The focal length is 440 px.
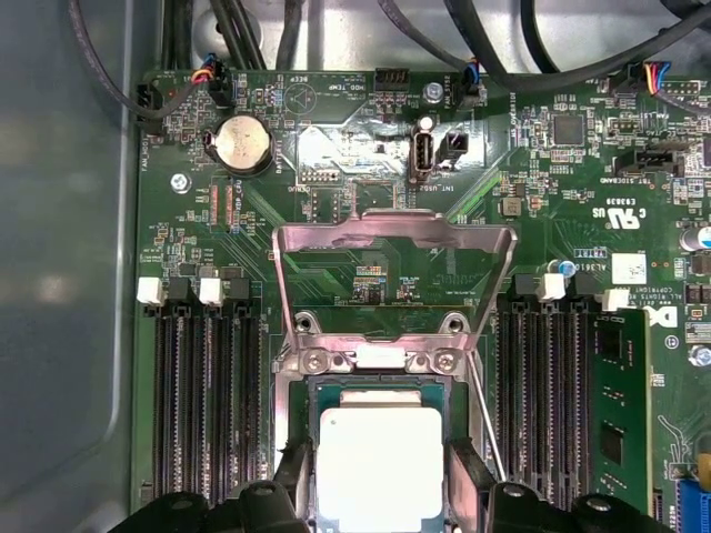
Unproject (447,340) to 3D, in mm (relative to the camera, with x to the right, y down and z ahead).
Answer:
(34, 25, 159)

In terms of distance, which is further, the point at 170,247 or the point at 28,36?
the point at 170,247

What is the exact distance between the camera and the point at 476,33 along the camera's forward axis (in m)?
0.13

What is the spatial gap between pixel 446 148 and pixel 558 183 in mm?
46

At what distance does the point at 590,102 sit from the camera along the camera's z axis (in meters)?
0.17

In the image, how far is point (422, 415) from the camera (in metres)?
0.15

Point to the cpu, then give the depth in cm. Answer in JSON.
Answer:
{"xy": [378, 455], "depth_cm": 14.8}

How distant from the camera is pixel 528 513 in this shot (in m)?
0.09

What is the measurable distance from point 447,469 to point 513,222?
0.301 ft

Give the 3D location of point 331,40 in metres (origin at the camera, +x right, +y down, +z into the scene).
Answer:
(-0.009, -0.096, 0.182)

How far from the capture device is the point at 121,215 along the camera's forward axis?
15.7 centimetres

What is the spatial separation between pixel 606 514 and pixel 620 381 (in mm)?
63

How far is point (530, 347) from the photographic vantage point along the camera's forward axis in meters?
0.16

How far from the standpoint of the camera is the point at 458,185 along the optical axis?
16.6cm

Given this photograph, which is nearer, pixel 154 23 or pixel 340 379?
pixel 340 379

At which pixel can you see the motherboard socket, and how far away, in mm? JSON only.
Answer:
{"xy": [298, 412], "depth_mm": 160}

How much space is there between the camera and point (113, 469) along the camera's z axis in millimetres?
151

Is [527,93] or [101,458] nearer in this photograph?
[101,458]

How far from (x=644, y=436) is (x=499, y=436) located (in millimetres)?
46
